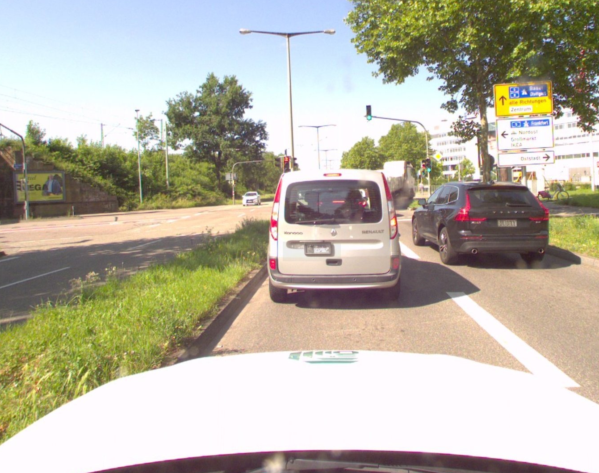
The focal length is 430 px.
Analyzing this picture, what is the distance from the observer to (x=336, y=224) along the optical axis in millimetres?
5449

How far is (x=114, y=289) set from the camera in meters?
5.53

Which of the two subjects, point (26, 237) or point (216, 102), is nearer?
point (26, 237)

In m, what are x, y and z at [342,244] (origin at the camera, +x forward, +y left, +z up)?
(5.45, -0.55, -0.08)

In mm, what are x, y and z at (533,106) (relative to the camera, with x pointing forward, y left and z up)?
(14492, -8249, 4493)

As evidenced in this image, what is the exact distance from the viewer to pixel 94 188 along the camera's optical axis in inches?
1661

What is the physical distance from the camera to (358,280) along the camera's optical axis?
5.43 m

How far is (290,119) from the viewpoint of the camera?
23574mm

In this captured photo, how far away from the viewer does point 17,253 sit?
1484 cm

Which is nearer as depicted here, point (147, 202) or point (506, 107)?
point (506, 107)

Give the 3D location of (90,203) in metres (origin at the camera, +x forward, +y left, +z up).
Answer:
(42.14, 19.85, 3.25)

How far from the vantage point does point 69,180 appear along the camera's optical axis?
41074 mm

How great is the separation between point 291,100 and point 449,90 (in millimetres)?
8605

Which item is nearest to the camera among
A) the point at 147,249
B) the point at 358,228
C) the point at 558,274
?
the point at 358,228

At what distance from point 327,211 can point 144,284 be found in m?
2.78

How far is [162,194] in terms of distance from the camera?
47.3 meters

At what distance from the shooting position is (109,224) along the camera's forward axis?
2685 centimetres

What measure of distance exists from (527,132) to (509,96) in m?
1.39

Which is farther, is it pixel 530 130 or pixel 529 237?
pixel 530 130

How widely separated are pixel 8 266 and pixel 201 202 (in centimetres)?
4047

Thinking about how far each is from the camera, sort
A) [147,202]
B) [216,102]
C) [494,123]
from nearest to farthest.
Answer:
1. [494,123]
2. [147,202]
3. [216,102]

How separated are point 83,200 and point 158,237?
2934 centimetres

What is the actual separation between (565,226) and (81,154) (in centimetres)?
4523
